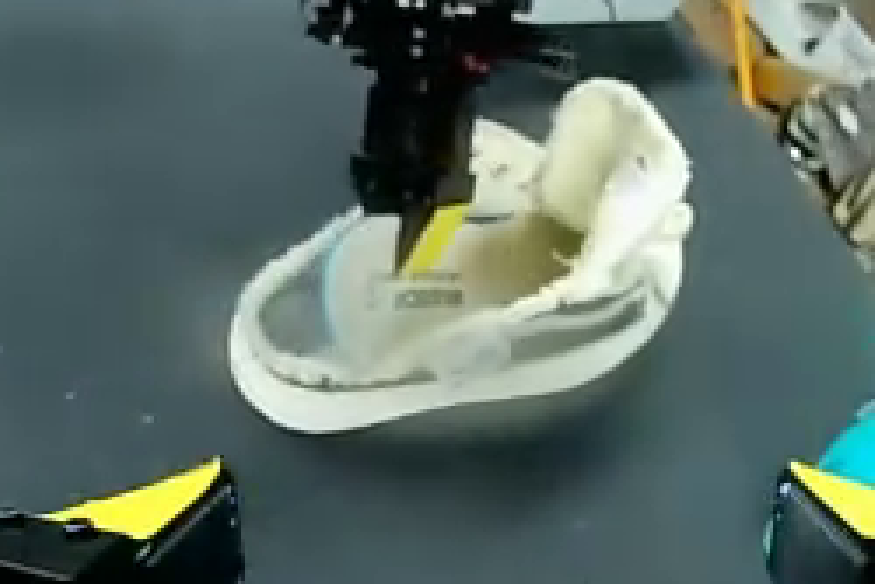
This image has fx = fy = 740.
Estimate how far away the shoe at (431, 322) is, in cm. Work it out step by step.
True span ≈ 22.3 cm
Edges: (278, 426), (684, 153)
Apparent span = √((684 - 278)² + (426 - 153)²) = 489 px
Depth = focal length · true span / apparent span = 740 · 22.3 / 489 = 33.7 cm
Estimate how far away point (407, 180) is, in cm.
30.4
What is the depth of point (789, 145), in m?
1.90
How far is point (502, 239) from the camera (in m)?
0.38
